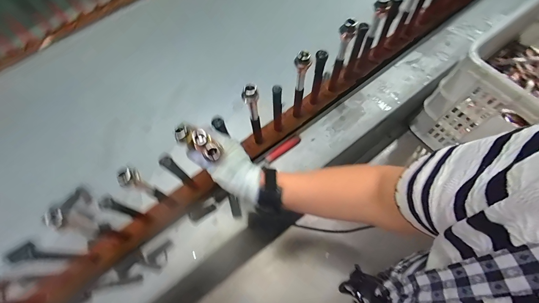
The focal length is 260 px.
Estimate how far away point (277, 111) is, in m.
0.49
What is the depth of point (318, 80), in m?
0.51
